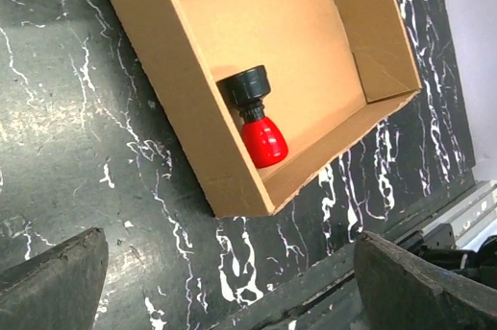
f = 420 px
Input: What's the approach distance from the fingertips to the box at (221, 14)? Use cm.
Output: 25.0 cm
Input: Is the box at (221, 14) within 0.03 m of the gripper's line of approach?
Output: no
